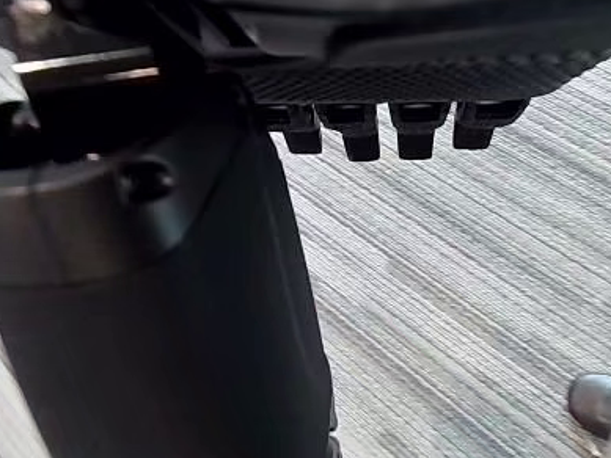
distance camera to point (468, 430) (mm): 536
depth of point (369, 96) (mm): 76
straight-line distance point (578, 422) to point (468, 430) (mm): 121
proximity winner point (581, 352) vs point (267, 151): point (267, 151)
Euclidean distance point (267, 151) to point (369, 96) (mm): 21
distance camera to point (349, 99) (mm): 78
